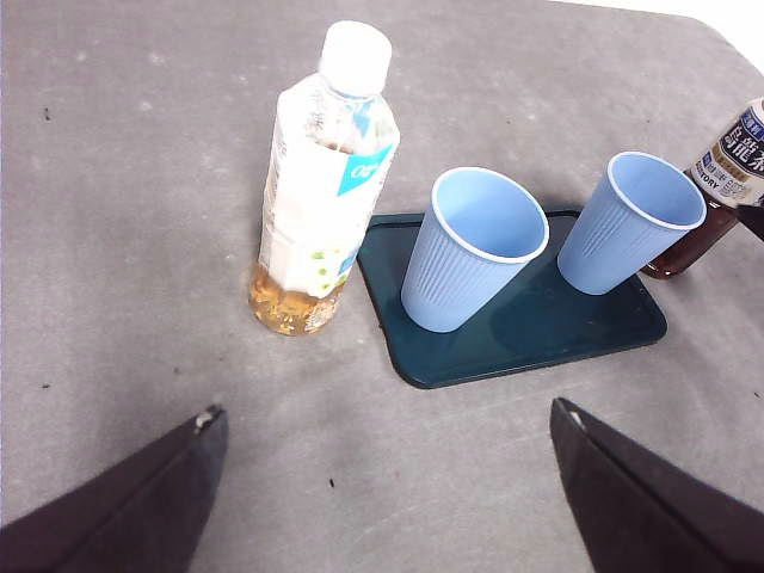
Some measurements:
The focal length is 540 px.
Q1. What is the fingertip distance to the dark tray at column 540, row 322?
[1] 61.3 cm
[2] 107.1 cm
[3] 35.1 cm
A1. 3

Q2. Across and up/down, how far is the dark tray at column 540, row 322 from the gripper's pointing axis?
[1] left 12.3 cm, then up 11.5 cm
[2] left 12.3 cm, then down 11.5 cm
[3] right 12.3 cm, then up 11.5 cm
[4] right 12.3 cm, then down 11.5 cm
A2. 4

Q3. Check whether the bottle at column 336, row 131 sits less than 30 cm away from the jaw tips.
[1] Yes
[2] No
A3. 1

